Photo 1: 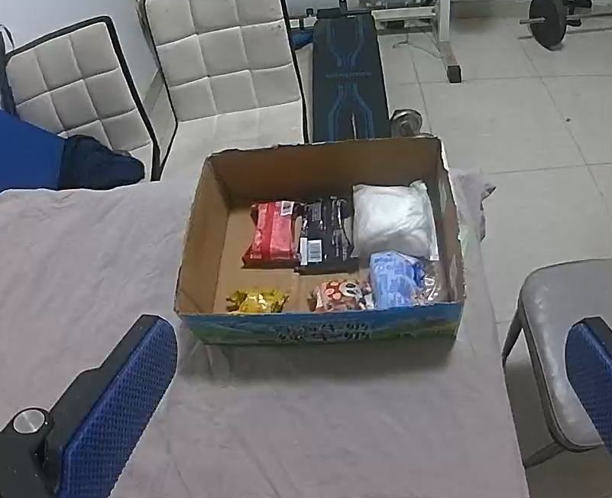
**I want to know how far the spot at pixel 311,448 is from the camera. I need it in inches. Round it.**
21 inches

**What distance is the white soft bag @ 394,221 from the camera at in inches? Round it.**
25 inches

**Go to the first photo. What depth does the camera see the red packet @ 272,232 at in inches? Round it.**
27 inches

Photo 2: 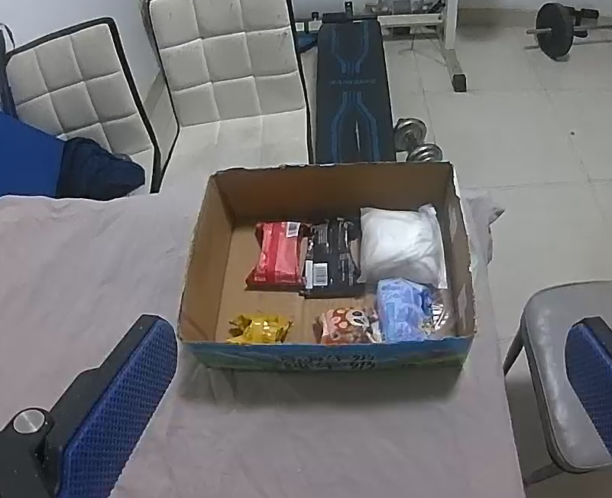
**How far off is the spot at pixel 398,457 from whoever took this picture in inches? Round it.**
21 inches

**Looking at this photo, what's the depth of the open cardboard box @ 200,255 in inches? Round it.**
25 inches

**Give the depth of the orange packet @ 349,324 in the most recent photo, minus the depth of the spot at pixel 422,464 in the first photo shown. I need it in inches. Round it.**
3 inches

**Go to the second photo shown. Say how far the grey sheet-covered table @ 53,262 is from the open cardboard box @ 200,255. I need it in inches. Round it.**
13 inches

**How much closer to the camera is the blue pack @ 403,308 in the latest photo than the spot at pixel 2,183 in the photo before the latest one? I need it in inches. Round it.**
18 inches

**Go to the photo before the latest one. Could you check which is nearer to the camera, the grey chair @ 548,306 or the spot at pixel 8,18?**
the grey chair @ 548,306

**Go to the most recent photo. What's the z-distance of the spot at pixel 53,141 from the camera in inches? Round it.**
48 inches

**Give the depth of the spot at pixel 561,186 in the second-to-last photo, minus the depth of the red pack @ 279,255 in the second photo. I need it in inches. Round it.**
32 inches

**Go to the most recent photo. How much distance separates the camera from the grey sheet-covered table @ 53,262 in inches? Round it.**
30 inches

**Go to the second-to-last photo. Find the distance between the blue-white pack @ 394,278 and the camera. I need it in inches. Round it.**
24 inches

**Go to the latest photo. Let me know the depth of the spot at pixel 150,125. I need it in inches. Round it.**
53 inches

